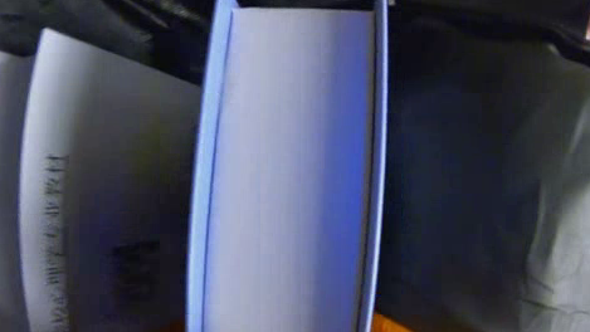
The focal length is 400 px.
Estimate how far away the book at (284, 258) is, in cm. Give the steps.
Physical size ≈ 4.6 cm
Edges: (188, 253), (377, 263)
Apparent size = √((377 − 188)² + (263 − 253)²) = 189 px
Distance from the camera = focal length × physical size / apparent size = 400 × 4.6 / 189 = 9.7 cm
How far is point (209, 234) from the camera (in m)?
0.096
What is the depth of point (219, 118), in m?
0.101
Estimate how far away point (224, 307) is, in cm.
9.3
